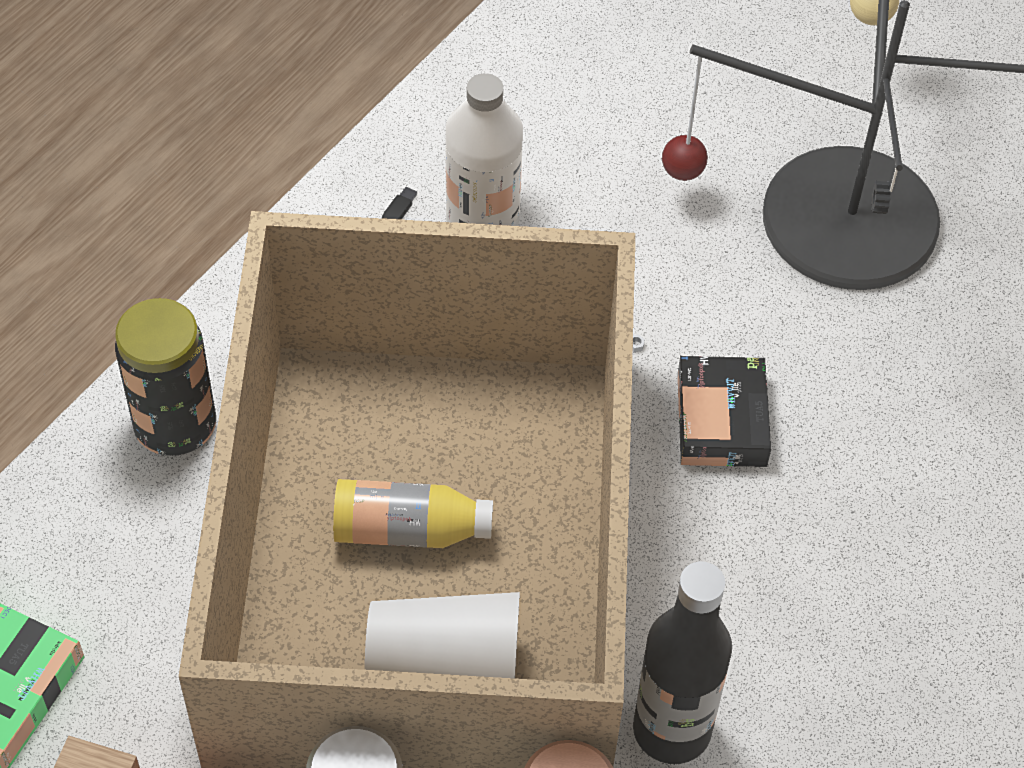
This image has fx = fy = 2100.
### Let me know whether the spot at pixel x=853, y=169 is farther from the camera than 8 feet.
no

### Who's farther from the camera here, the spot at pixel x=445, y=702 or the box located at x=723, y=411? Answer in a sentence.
In terms of distance to the camera, between the spot at pixel x=445, y=702 and the box located at x=723, y=411 the larger belongs to the box located at x=723, y=411.

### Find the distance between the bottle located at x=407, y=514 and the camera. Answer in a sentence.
The camera is separated from the bottle located at x=407, y=514 by 5.3 feet.

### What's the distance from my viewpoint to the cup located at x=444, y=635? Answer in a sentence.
Measured from the camera, the cup located at x=444, y=635 is 5.0 feet away.

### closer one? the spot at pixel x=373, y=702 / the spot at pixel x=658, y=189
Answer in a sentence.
When the spot at pixel x=373, y=702 and the spot at pixel x=658, y=189 are compared by distance to the camera, the closer is the spot at pixel x=373, y=702.

